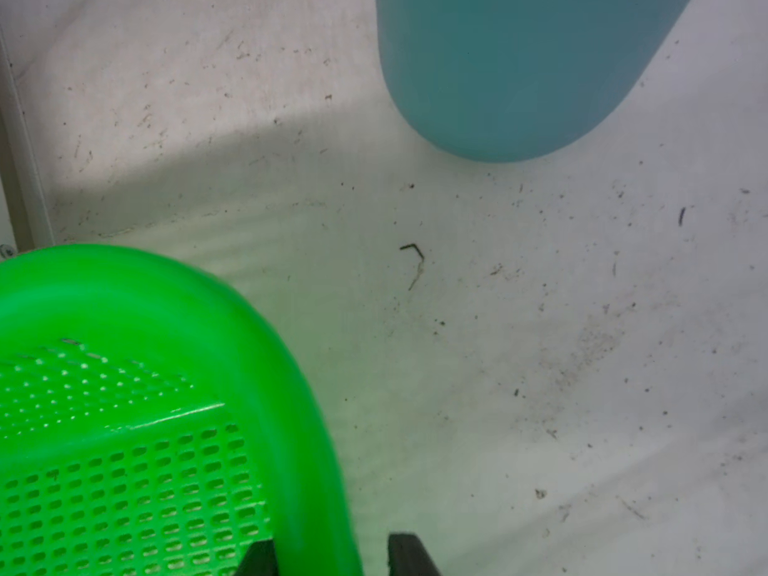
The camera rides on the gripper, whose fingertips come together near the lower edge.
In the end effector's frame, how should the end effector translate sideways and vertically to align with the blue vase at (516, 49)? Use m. 0.049 metres right and 0.098 metres up.
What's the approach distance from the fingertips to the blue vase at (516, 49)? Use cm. 6.8 centimetres.
